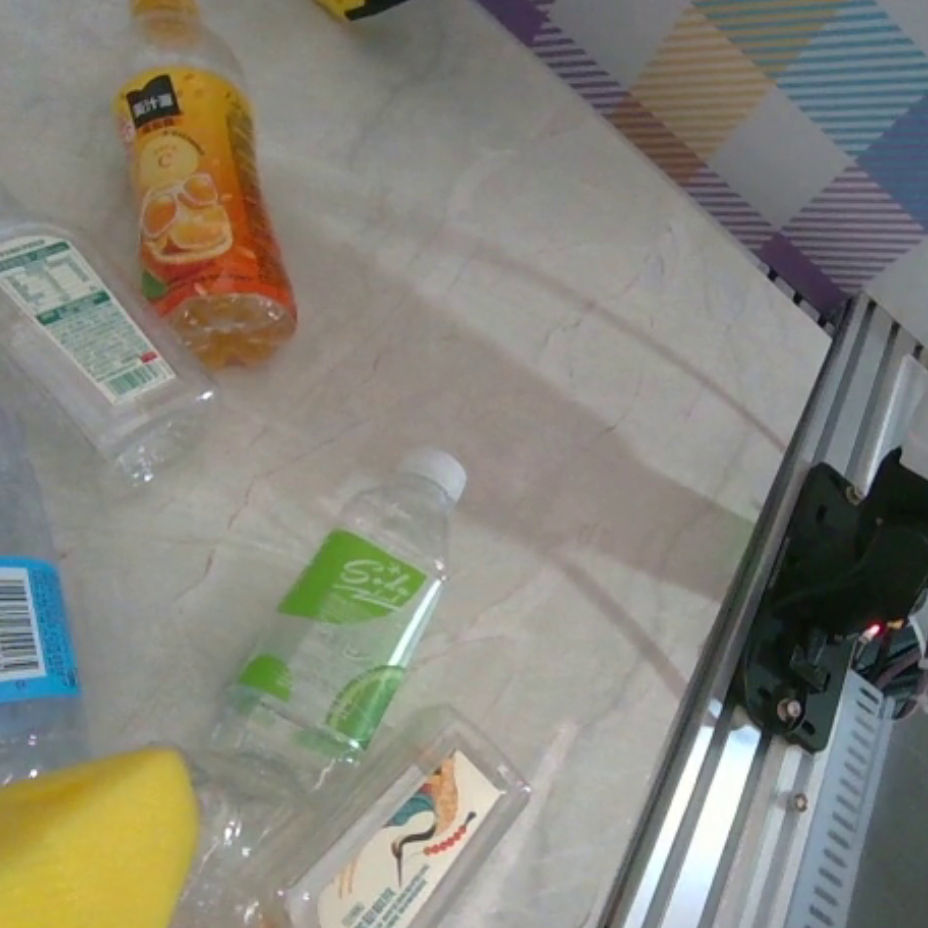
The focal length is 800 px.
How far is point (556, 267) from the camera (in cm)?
52.4
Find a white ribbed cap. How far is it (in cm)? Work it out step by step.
Pixel: (428, 465)
Edges: (410, 454), (465, 485)
Span in the image = √((465 - 410)² + (485 - 454)²) = 63 px
Physical span ≈ 2.9 cm
Depth = focal length × physical span / span in the image = 800 × 2.9 / 63 = 36.8 cm
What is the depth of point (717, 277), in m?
0.608
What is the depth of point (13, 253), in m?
0.297
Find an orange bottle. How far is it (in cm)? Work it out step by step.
Pixel: (212, 253)
Edges: (134, 194), (255, 167)
Span in the image = √((255 - 134)² + (194 - 167)²) = 124 px
Physical span ≈ 5.3 cm
Depth = focal length × physical span / span in the image = 800 × 5.3 / 124 = 34.2 cm
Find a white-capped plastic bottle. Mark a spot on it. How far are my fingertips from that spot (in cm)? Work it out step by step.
Where the fingertips would meet: pixel (593, 791), depth ≈ 9.3 cm
White-capped plastic bottle: pixel (31, 281), depth ≈ 29.6 cm
Ahead = object depth - fingertip depth = 29.6 - 9.3 = 20.3 cm
Right of the fingertips ≈ -20.9 cm
Down from the fingertips ≈ -11.3 cm
Total distance = √(ahead² + right² + down²) = √(20.3² + (-20.9)² + (-11.3)²) = 31.3 cm
